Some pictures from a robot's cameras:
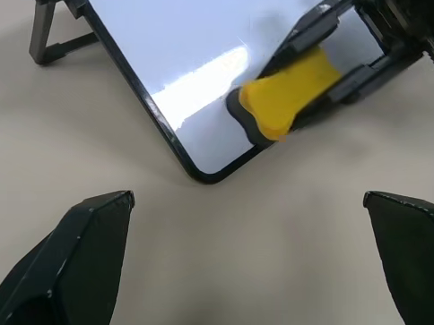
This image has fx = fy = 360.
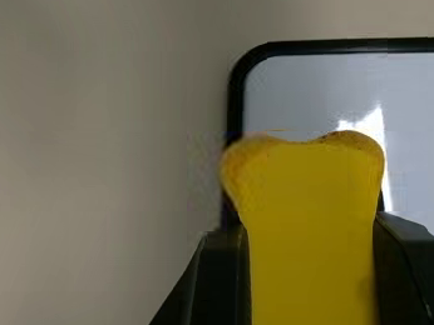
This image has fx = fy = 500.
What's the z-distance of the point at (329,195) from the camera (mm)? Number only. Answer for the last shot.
93
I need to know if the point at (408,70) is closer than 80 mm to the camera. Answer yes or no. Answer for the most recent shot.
No.
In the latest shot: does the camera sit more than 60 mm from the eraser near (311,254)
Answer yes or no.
Yes.
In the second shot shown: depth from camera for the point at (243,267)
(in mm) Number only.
80
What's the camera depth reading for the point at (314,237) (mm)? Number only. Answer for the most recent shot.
89
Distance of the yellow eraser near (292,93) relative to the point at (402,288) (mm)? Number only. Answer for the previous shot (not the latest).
109
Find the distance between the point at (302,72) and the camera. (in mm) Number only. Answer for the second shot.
124
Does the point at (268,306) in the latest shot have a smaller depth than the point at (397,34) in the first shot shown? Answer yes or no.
Yes.
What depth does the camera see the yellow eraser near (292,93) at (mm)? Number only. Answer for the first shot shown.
170
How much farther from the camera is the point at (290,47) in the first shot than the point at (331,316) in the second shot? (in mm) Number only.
80
